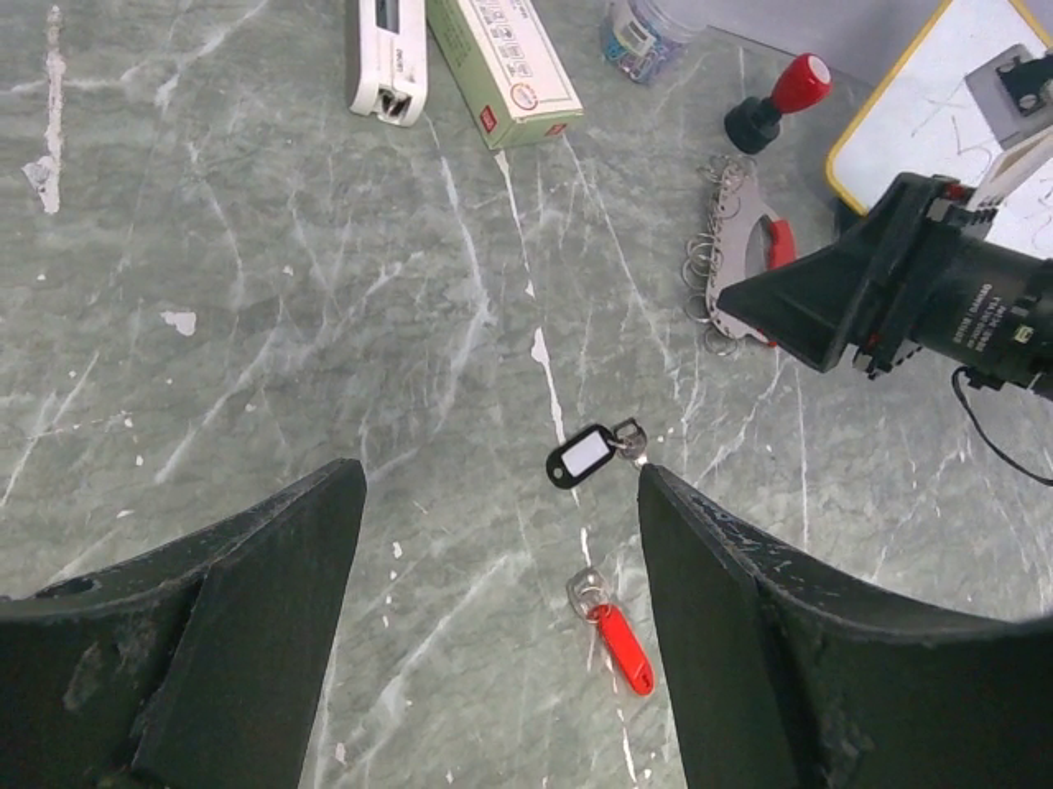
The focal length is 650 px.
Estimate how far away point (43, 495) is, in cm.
23.2
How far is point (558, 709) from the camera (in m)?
0.30
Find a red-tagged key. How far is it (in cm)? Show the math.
Pixel: (609, 617)
Edges: (600, 605), (649, 692)
Size in pixels = √((649 - 600)² + (692 - 605)²) = 100 px
True size ≈ 5.0 cm
Depth = focal length · true size / size in pixels = 650 · 5.0 / 100 = 32.5 cm
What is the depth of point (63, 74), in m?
0.28
